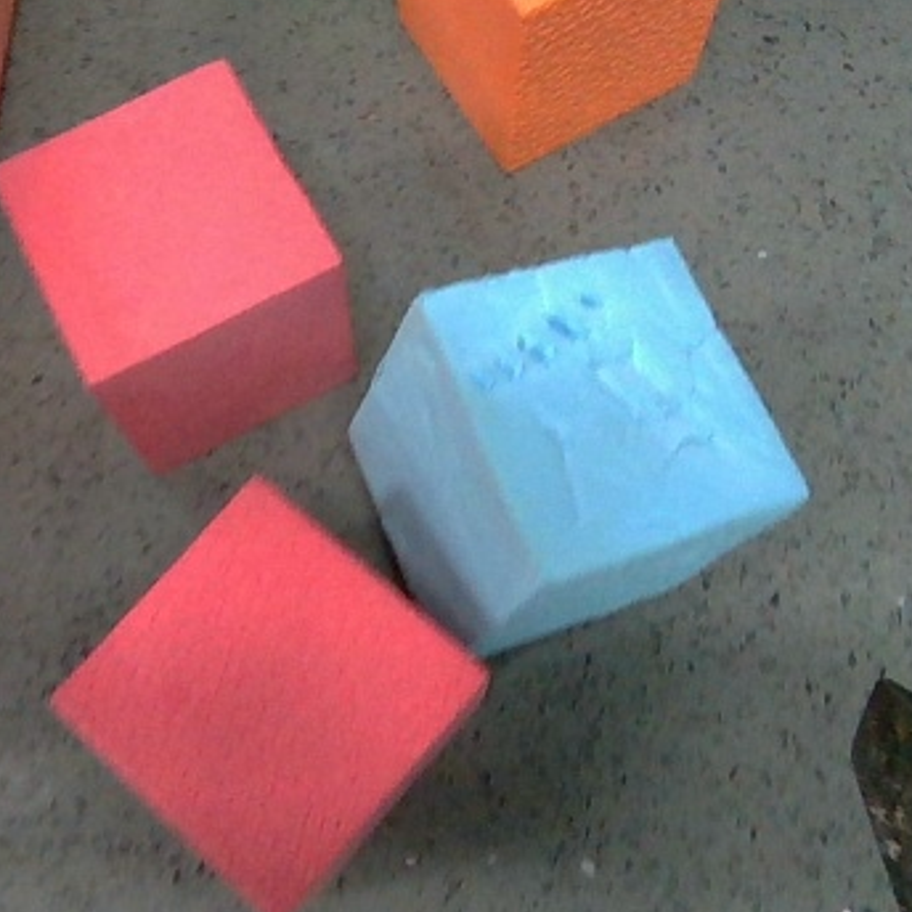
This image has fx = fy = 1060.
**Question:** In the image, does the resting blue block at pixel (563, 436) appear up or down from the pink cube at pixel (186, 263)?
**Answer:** Down.

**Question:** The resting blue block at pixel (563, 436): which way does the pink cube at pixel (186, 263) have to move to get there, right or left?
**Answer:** Right.

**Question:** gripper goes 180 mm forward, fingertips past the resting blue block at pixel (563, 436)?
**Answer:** Yes.

